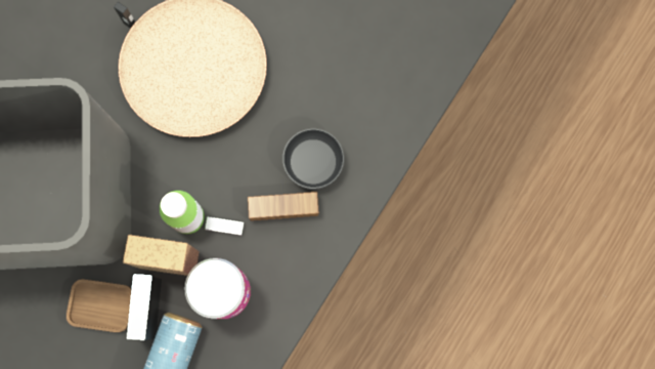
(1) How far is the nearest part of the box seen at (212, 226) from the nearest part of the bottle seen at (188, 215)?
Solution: About 0.005 m
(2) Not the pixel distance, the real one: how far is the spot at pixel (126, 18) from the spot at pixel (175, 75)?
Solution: About 0.103 m
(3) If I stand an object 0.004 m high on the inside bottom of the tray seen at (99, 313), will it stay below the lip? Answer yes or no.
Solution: Yes
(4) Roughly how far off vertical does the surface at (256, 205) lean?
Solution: About 90°
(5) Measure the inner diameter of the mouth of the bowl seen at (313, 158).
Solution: About 0.082 m
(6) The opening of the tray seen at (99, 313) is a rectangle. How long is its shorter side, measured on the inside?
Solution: About 0.056 m
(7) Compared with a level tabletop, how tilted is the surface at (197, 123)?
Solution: About 23°
